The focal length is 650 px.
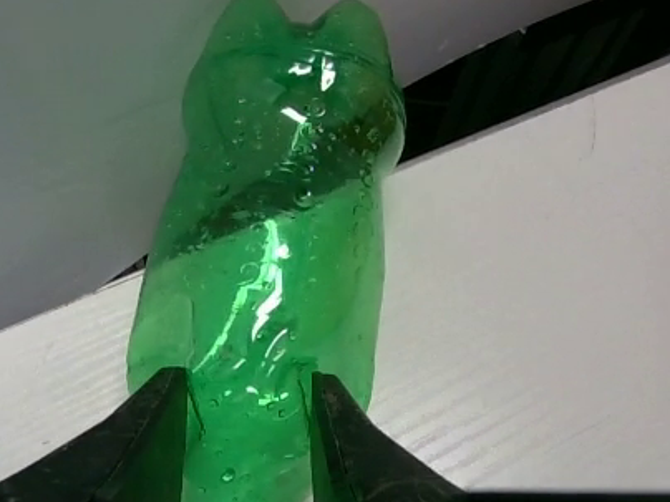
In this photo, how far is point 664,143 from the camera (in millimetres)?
245

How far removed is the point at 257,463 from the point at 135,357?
0.039 metres

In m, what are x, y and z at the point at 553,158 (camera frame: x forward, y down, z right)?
(0.236, -0.031, 0.075)

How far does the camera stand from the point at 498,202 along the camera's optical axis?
0.734ft

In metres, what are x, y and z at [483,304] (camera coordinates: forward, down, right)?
(0.203, 0.017, 0.045)

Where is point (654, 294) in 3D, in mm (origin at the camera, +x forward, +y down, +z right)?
(212, 14, 99)

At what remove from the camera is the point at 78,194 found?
17.7 centimetres

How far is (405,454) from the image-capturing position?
94 millimetres

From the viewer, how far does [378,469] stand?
87mm

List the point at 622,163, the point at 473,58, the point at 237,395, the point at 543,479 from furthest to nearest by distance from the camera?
the point at 473,58 → the point at 622,163 → the point at 543,479 → the point at 237,395

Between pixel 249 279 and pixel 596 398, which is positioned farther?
pixel 596 398

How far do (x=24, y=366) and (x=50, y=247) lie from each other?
0.036 metres

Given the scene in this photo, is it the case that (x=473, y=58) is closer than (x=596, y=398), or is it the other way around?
(x=596, y=398)

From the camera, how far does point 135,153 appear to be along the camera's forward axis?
180 mm

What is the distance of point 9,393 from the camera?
17.1 cm

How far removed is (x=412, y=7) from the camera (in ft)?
0.729

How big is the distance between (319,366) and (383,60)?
0.268 feet

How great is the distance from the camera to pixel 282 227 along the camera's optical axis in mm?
148

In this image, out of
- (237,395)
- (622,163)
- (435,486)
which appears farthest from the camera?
(622,163)

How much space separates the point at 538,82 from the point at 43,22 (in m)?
0.194

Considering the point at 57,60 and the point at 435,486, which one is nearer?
the point at 435,486

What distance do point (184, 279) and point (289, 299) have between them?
0.080ft

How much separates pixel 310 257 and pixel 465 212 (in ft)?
0.284
